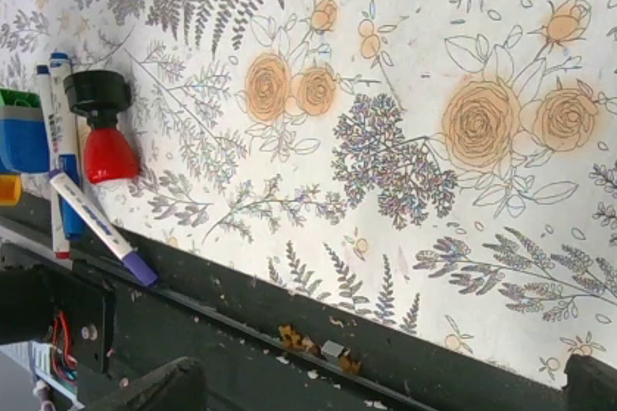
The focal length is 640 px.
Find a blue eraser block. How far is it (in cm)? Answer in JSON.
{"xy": [19, 133], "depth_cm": 50.9}
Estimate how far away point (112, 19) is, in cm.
46.9
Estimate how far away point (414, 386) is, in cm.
34.6
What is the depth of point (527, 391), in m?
0.293
